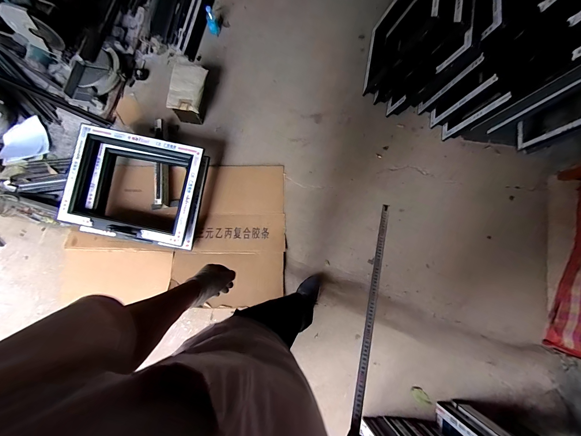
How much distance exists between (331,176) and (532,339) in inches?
52.74

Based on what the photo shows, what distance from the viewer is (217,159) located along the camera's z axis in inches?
61.83

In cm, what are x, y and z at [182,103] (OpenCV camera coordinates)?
(-59.6, -63.2, 145.0)

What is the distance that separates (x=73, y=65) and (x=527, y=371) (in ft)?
10.152

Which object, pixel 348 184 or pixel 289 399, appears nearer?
pixel 289 399

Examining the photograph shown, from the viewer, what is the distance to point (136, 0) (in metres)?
1.837

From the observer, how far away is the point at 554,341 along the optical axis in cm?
131.2

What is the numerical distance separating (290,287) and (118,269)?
3.172ft

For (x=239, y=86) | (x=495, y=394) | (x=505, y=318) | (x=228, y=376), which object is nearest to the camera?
(x=228, y=376)

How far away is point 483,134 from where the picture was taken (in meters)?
1.565

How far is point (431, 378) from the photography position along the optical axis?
130.5 cm

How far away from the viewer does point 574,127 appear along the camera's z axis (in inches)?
51.39

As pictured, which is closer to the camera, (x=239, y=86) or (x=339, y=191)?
(x=339, y=191)

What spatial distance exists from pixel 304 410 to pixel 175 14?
230.5 centimetres

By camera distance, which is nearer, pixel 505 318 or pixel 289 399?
pixel 289 399

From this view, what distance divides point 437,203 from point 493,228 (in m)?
0.326

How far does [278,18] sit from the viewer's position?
5.709 feet

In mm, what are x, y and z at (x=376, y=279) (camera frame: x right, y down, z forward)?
(247, 177, 748)

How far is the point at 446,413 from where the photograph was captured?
1.229 meters

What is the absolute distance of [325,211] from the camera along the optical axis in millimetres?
1523

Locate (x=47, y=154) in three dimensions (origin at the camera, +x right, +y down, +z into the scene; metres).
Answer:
(-1.528, -0.397, 1.651)

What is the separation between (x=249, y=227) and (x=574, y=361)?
1.679m

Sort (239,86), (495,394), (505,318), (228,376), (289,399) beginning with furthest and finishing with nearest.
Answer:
(239,86), (505,318), (495,394), (289,399), (228,376)
